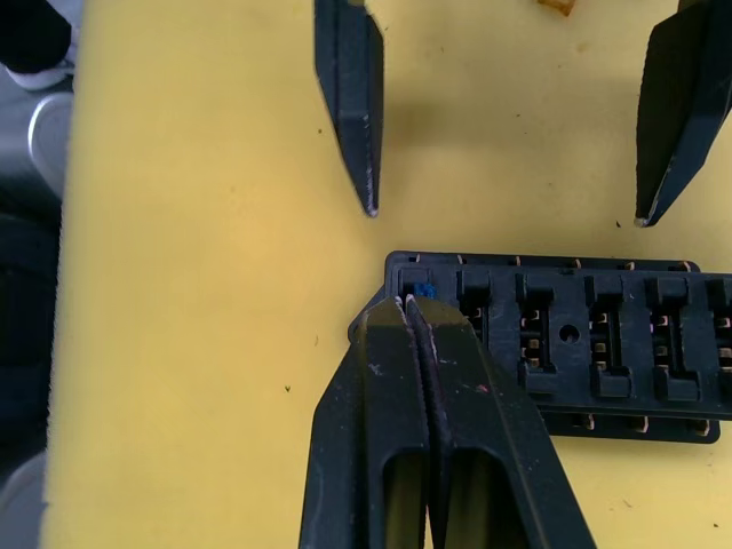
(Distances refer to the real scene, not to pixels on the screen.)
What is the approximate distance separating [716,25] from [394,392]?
0.355ft

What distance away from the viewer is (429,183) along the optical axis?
148mm

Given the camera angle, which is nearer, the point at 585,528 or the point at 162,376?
the point at 585,528

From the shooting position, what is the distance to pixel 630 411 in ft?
0.354

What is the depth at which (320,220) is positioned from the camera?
0.143 metres

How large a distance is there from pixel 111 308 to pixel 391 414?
11.6 centimetres

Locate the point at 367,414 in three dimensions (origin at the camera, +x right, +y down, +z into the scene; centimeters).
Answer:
(0.0, 2.0, 6.1)

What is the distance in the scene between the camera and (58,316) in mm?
138

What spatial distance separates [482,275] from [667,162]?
0.052 m

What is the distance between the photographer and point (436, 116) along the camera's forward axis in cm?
15.3

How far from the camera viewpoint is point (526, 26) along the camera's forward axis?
0.527 feet

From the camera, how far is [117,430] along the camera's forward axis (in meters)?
0.132

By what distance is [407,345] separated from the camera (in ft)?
0.236

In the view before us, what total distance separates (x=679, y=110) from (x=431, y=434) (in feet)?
0.328

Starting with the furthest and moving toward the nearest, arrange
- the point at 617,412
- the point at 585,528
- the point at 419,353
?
1. the point at 617,412
2. the point at 419,353
3. the point at 585,528

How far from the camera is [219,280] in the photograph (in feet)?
0.461

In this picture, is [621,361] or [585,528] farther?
[621,361]

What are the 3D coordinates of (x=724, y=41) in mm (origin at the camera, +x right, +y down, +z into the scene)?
(80, -51, 97)

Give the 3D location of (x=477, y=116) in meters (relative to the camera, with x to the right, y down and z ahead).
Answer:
(0.039, -0.054, 0.154)

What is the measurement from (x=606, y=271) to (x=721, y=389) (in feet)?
0.127

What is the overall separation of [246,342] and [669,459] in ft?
0.430

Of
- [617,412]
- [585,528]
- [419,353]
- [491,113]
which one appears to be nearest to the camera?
[585,528]
